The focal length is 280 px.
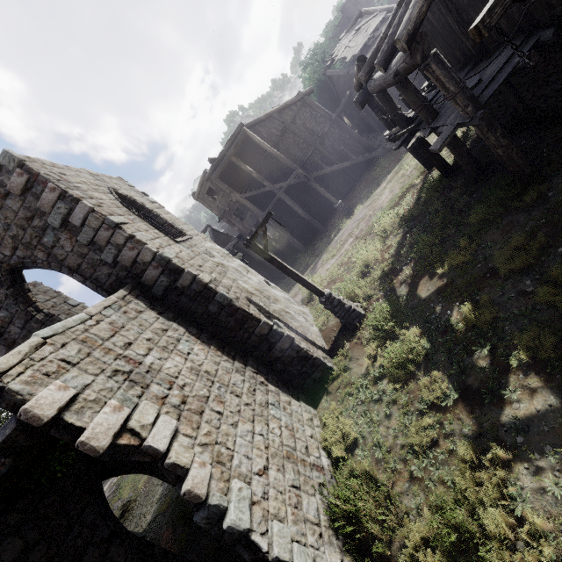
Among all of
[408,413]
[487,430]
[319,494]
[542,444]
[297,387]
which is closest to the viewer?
[542,444]

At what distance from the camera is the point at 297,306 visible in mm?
13758

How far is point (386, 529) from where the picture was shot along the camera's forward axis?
209 inches

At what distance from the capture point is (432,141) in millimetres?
15539

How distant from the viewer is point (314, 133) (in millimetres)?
23844

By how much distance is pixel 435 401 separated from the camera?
6098 mm

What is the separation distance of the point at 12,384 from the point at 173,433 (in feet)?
8.06

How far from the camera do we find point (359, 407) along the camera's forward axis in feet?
25.5

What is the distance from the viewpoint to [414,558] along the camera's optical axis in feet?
15.1

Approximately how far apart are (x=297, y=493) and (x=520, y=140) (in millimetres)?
12271

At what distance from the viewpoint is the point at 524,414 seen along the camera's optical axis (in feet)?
15.5

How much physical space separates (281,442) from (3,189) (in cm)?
999

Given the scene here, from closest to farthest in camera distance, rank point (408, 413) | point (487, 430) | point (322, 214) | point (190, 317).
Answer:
point (487, 430) → point (408, 413) → point (190, 317) → point (322, 214)

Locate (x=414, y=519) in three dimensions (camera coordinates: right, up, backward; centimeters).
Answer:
(242, -431, -508)

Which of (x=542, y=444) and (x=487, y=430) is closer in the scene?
(x=542, y=444)

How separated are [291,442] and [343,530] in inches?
78.6

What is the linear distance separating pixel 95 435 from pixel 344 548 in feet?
16.1

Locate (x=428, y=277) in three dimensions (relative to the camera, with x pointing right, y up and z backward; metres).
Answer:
(4.80, 0.13, -9.12)

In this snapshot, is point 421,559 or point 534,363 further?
point 534,363

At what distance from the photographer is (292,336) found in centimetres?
913

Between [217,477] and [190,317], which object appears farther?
[190,317]

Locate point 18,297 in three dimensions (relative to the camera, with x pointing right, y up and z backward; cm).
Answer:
(-787, -49, -841)

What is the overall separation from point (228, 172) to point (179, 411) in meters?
23.1
